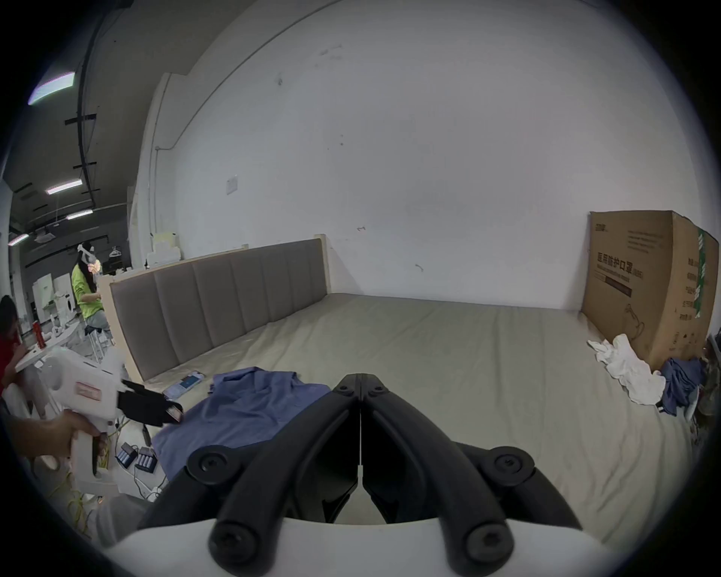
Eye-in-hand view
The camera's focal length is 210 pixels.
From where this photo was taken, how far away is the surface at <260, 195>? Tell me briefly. 60.3 inches, roughly.
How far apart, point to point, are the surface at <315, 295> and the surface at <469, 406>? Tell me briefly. I'd say 41.0 inches.
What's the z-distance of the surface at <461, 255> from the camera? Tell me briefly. Estimated at 38.7 inches.
